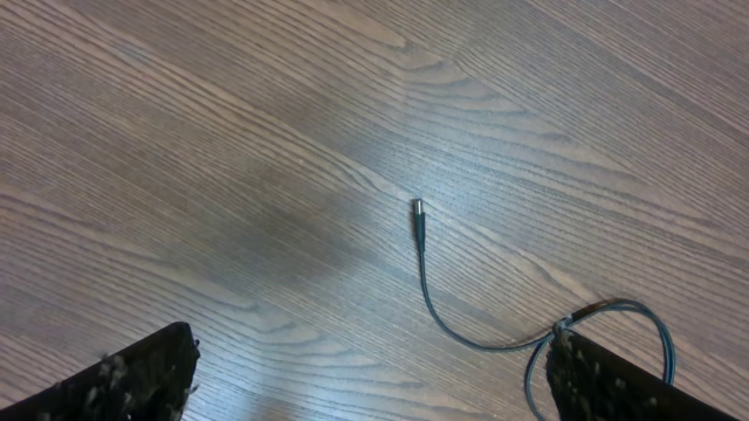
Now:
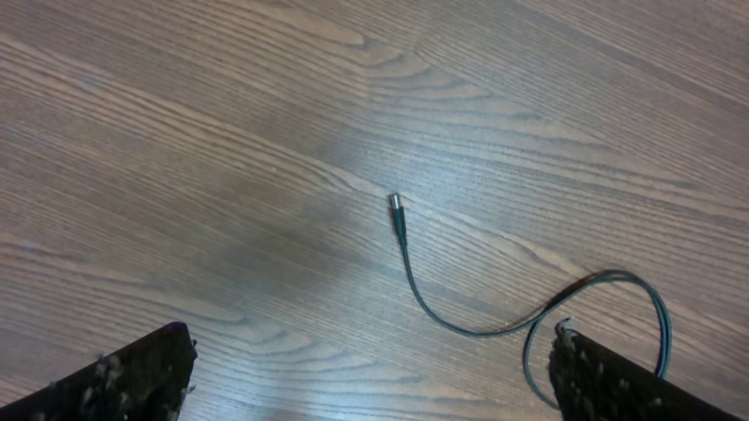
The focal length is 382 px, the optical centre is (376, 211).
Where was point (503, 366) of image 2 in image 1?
[505, 382]
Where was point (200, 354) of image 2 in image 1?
[207, 338]
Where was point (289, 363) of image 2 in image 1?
[294, 355]
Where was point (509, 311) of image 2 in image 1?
[517, 329]
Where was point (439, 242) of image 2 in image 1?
[456, 252]
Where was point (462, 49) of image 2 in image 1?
[502, 63]
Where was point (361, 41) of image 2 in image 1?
[402, 44]
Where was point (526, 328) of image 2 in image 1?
[531, 347]
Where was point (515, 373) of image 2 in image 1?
[516, 391]
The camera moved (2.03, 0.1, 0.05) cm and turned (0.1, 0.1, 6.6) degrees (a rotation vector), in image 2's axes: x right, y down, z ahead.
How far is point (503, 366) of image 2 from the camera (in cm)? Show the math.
Same point in image 1: (505, 382)
Lens distortion: small
Corrected for the turn = (505, 382) rotated by (-0.1, -0.1, -6.6) degrees = (523, 367)
Disparity in x = 523 - 503 = 20 px
Pixels from centre = 523 - 376 = 147 px
Depth = (focal length · move right - pixels from centre · move ahead) / disparity = (382 · 2.03 - 147 · 0.05) / 20 = (775.46 - 7.35) / 20 = 768.11 / 20 = 38.4 cm
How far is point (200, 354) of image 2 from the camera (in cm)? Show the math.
Same point in image 1: (207, 338)
Lens distortion: small
Corrected for the turn = (207, 338) rotated by (-0.1, -0.1, -6.6) degrees = (222, 357)
Disparity in x = 222 - 200 = 22 px
Pixels from centre = 222 - 376 = -154 px
Depth = (focal length · move right - pixels from centre · move ahead) / disparity = (382 · 2.03 - (-154) · 0.05) / 22 = (775.46 - (-7.7)) / 22 = 783.16 / 22 = 35.6 cm
